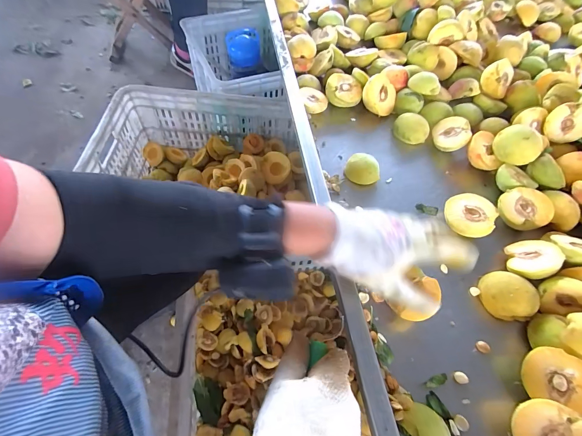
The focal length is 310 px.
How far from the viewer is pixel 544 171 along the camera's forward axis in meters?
0.483

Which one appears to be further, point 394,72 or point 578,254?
point 394,72

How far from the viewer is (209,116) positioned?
82.0 cm

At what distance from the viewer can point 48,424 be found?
190mm

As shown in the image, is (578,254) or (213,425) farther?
(213,425)

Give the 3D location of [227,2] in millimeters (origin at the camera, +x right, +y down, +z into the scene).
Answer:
(-228, -778, 1103)

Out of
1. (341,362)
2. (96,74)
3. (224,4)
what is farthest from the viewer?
(96,74)

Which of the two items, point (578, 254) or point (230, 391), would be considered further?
point (230, 391)

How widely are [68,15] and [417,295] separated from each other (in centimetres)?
205.3

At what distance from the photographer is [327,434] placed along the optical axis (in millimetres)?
225

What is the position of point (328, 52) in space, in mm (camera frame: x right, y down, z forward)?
(76, -332, 611)

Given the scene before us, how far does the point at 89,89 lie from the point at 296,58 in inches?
38.64

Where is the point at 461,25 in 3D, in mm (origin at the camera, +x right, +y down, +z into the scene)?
(357, -403, 640)

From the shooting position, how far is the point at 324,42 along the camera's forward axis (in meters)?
0.656

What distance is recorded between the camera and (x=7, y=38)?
52.76 inches

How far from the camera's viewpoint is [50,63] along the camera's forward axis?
1285mm

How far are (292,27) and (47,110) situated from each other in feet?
3.247

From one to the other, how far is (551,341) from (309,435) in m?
0.312

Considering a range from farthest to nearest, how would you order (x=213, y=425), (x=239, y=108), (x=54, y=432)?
1. (x=239, y=108)
2. (x=213, y=425)
3. (x=54, y=432)

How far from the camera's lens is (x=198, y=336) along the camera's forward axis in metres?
0.523

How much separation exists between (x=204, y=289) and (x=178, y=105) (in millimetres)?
505

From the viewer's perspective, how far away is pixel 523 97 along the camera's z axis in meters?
0.574

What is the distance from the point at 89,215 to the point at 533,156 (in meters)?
0.604
